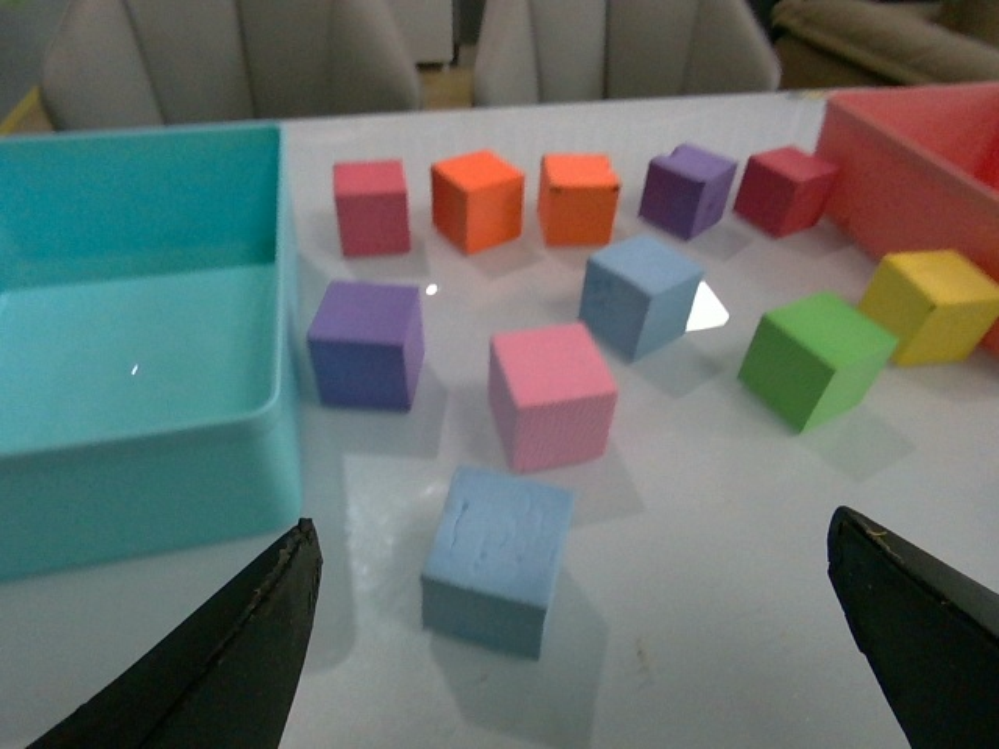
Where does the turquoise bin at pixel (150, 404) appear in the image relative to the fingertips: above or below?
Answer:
above
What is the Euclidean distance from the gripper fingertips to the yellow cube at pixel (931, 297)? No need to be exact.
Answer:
around 17 inches
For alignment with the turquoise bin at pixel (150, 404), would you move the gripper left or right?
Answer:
left
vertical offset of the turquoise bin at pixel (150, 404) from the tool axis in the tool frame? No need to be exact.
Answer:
6 inches down
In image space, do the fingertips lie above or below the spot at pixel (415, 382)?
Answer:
below
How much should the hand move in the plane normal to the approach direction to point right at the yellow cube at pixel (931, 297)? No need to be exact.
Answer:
11 inches right; 4 inches down
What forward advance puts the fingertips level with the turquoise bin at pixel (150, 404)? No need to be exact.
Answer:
around 10 inches
